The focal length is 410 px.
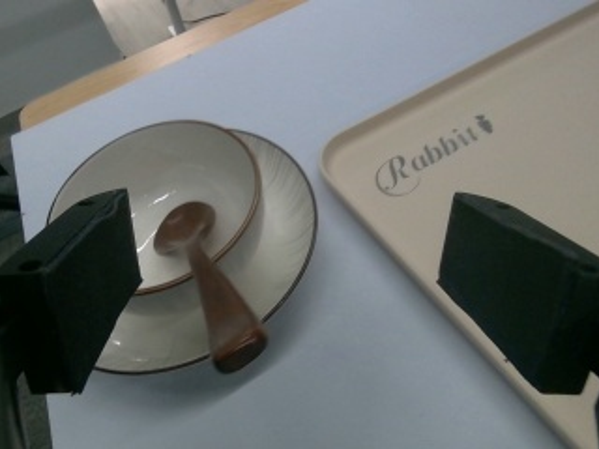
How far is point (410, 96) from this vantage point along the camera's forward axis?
31.9cm

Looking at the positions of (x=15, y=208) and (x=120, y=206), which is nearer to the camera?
(x=120, y=206)

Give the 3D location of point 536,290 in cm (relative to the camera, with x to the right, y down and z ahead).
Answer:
(4.4, 1.2, 8.0)

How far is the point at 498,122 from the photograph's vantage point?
0.306 metres

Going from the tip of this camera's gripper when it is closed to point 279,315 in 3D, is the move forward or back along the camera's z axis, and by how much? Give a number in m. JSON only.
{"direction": "forward", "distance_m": 0.124}

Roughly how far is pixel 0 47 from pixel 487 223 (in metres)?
1.921

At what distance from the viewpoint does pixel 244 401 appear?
208 millimetres

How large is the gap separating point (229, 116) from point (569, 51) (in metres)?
0.281

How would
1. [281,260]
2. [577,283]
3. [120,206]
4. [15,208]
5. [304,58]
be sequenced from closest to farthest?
[577,283], [120,206], [281,260], [304,58], [15,208]

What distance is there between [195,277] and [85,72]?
1.882 meters

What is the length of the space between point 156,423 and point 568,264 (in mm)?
203

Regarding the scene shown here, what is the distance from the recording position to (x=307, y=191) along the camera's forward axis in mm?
250

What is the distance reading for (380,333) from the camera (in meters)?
0.223

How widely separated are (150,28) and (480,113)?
7.124ft

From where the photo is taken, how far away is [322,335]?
0.742ft

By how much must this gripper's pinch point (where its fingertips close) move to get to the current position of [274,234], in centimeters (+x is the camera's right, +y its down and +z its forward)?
(-1.6, 0.5, 15.0)

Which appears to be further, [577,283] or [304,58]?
[304,58]

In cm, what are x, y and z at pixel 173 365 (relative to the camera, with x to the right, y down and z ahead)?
(-6.1, 6.8, 19.1)

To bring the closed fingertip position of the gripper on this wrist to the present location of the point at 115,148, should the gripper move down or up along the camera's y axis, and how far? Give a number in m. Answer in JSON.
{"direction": "up", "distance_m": 0.048}

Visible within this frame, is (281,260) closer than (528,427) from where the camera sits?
No

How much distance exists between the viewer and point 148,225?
0.249m

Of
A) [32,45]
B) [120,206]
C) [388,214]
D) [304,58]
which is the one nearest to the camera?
[120,206]

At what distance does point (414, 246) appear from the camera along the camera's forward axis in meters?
0.252

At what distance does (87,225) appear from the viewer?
0.263 feet

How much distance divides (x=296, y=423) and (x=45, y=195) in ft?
0.909

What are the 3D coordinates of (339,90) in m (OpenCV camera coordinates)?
(0.034, -0.117, 0.361)

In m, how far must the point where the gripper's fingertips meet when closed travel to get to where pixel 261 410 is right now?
0.132
